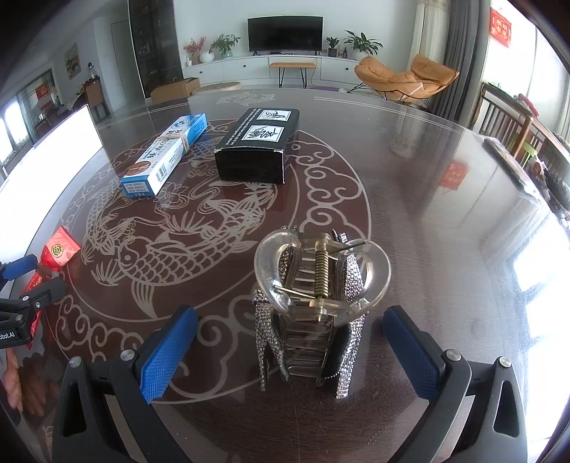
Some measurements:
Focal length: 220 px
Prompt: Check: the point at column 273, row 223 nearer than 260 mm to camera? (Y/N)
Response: Y

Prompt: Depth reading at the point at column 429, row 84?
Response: Around 1189 mm

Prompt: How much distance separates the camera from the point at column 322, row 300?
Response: Around 75 mm

